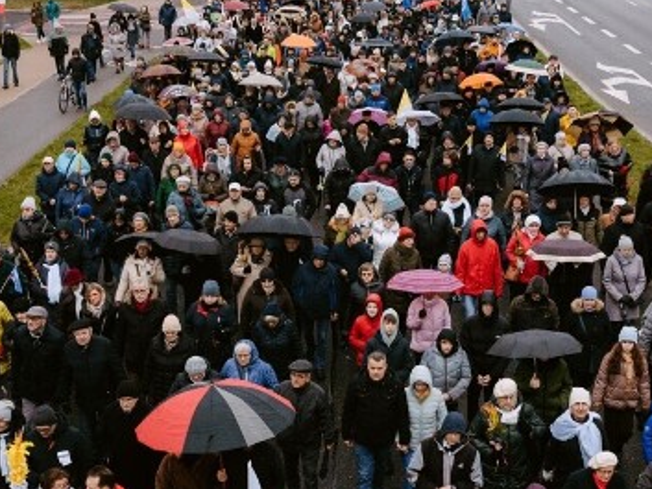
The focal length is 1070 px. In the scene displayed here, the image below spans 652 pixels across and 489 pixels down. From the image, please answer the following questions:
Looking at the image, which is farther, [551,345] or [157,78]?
[157,78]

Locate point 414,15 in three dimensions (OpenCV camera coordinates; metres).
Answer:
(2.78, -7.20, 34.01)

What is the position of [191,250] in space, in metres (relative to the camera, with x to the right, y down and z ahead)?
(-1.47, 0.06, 11.63)

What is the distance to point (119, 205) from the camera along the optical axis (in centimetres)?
1386

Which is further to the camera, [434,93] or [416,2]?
[416,2]

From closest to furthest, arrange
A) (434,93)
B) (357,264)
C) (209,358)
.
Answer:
(209,358)
(357,264)
(434,93)

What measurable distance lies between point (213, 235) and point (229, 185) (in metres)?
0.83

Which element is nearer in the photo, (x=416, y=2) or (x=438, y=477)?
(x=438, y=477)

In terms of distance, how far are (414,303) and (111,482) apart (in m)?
4.12

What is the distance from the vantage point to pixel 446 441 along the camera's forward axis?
8033mm

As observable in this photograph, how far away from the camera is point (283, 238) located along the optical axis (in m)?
12.3

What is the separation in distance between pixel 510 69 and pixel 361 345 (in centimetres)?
1292

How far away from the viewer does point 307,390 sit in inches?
361

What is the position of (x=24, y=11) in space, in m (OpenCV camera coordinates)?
(-13.60, -10.50, 48.37)

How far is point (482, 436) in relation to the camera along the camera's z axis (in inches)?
336

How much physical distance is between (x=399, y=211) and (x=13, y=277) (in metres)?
6.03

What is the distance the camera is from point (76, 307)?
1156 centimetres

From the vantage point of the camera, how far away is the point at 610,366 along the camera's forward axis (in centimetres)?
972

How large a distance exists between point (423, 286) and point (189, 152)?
6.58 metres

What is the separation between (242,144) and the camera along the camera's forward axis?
1686 centimetres

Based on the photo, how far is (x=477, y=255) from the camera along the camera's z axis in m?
12.2

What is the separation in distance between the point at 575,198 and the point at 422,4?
875 inches

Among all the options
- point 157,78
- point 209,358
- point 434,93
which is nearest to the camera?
point 209,358
